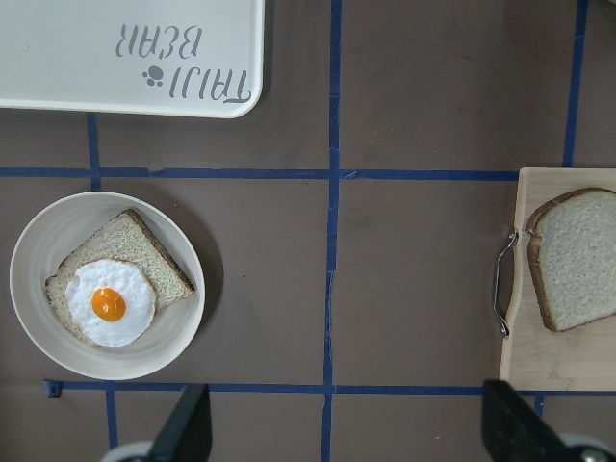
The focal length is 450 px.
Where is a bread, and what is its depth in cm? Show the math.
Position in the image: (572, 228)
Edges: (570, 192), (570, 328)
Span in pixels = 328 − 192 = 136 px
Actual span ≈ 13.9 cm
Depth = focal length × actual span ÷ span in pixels = 450 × 13.9 ÷ 136 = 46.0 cm
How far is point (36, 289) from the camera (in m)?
0.466
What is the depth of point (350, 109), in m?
0.444
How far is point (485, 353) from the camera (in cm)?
48.9
